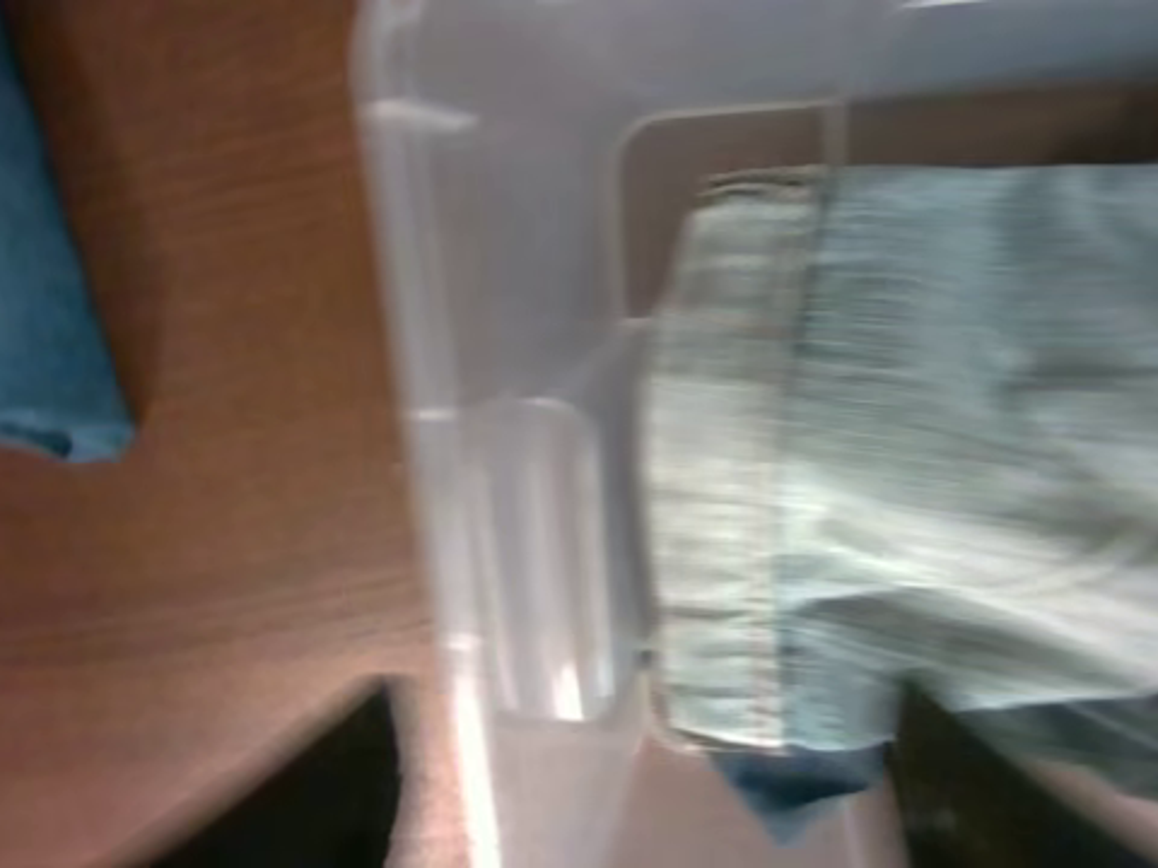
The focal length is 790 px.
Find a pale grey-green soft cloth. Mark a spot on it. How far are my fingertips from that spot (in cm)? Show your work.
Where the fingertips would meet: pixel (646, 713), depth ≈ 9.5 cm
Pale grey-green soft cloth: pixel (1033, 420), depth ≈ 17.4 cm
Forward = object depth - fingertip depth = 17.4 - 9.5 = 7.9 cm
Right of the fingertips ≈ 8.6 cm
Down from the fingertips ≈ -3.7 cm
Distance = √(forward² + right² + down²) = √(7.9² + 8.6² + (-3.7)²) = 12.2 cm
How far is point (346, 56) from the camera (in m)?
0.272
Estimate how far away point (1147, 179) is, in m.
0.176
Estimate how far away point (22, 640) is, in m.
0.362
